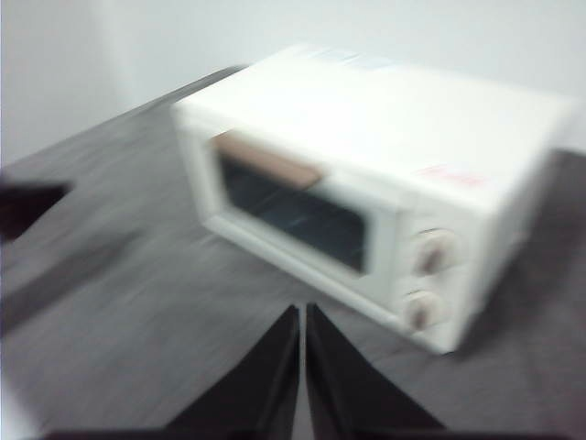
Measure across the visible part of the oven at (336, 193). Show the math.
Real span: about 28.5 cm
Opposite edges: (294, 275), (403, 66)
Span in pixels = sqrt((403 - 294)^2 + (275 - 66)^2) = 236 px
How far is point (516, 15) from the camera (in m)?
0.626
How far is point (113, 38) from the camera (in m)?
1.414
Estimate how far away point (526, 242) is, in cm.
53.8
